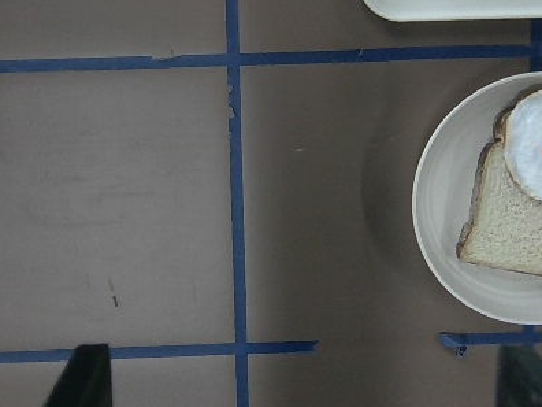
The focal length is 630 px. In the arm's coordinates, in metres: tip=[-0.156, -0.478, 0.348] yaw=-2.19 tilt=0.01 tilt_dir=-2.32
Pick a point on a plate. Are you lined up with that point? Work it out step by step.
Plate: at (515, 298)
Going straight down, the gripper lands at: (260, 156)
Offset right in the image ~ 0.207 m
Offset up in the image ~ -0.119 m
Image right, in the arm's axes = (cos(yaw), sin(yaw)) = (cos(-2.19), sin(-2.19)) = (-0.580, -0.814)
Image up, in the arm's axes = (-sin(yaw), cos(yaw)) = (0.814, -0.580)
Move = offset right * image right + offset up * image up = 0.207 * (-0.580, -0.814) + (-0.119) * (0.814, -0.580) = (-0.217, -0.099) m
Goal = tip + move = (-0.156, -0.478) + (-0.217, -0.099) = (-0.373, -0.577) m
Distance to move = sqrt((-0.217)**2 + (-0.099)**2) = 0.239 m
Lined up (within 0.02 m)? 0.239 >= 0.02, so no
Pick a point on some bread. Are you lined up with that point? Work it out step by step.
Bread: at (515, 232)
Going straight down, the gripper lands at: (260, 156)
Offset right in the image ~ 0.202 m
Offset up in the image ~ -0.061 m
Image right, in the arm's axes = (cos(yaw), sin(yaw)) = (cos(-2.19), sin(-2.19)) = (-0.580, -0.814)
Image up, in the arm's axes = (-sin(yaw), cos(yaw)) = (0.814, -0.580)
Move = offset right * image right + offset up * image up = 0.202 * (-0.580, -0.814) + (-0.061) * (0.814, -0.580) = (-0.167, -0.129) m
Goal = tip + move = (-0.156, -0.478) + (-0.167, -0.129) = (-0.323, -0.607) m
Distance to move = sqrt((-0.167)**2 + (-0.129)**2) = 0.211 m
Lined up (within 0.02 m)? 0.211 >= 0.02, so no
